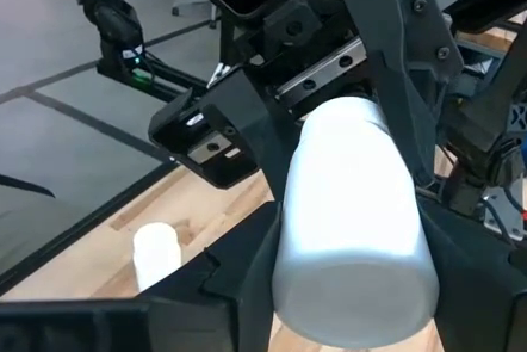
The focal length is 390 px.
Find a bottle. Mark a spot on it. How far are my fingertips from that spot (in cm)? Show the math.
Where the fingertips would meet: at (354, 223), depth ≈ 10.9 cm
Bottle: at (357, 288), depth ≈ 8.2 cm
Ahead = object depth - fingertip depth = 8.2 - 10.9 = -2.7 cm
Right of the fingertips ≈ -0.2 cm
Down from the fingertips ≈ 0.9 cm
Straight-line distance = √(ahead² + right² + down²) = √((-2.7)² + (-0.2)² + 0.9²) = 2.9 cm
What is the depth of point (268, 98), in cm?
16.2
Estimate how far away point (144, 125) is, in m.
2.08
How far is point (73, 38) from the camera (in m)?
2.77
